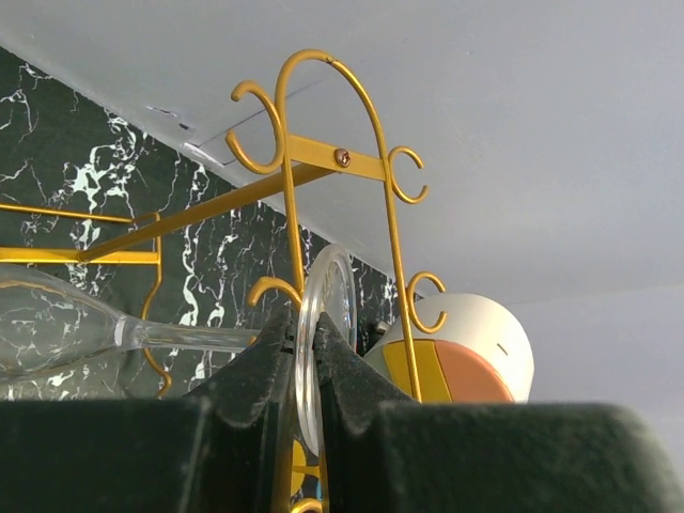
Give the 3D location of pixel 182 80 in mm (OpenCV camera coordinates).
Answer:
(-168, -184, 474)

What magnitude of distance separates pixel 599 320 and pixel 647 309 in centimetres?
8.5

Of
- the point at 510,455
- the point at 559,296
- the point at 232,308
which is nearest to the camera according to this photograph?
the point at 510,455

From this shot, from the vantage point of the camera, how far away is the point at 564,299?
3.366ft

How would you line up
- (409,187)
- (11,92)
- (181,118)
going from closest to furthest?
(11,92) < (181,118) < (409,187)

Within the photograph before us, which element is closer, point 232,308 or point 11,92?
point 11,92

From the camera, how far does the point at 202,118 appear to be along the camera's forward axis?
0.53 meters

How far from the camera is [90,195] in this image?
1.483 ft

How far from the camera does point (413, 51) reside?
44.4cm

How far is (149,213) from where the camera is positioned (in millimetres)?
505

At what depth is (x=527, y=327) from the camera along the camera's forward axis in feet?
3.44

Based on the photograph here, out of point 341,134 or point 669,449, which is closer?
point 341,134

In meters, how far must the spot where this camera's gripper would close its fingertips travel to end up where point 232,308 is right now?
0.45

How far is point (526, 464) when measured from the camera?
3.1 cm

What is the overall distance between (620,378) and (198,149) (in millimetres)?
881

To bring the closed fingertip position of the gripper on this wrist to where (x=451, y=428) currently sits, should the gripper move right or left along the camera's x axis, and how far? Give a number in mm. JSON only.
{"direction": "right", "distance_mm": 20}

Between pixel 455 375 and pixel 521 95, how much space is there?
14.25 inches

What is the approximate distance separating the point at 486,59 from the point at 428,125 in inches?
4.12

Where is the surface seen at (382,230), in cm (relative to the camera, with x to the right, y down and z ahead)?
(6.4, -4.3, 76.7)

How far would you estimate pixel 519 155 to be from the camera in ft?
1.93

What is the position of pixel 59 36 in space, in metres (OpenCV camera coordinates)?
(-0.265, -0.206, 0.414)

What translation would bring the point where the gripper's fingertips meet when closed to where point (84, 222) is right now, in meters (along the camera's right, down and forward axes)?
(-0.244, -0.053, 0.294)

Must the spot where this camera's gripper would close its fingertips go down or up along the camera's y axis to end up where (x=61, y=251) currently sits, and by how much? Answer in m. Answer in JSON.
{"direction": "up", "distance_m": 0.024}

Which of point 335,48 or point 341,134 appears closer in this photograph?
point 335,48

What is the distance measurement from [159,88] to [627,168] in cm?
57.2

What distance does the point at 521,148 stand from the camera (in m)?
0.57

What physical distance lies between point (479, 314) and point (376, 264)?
23.8cm
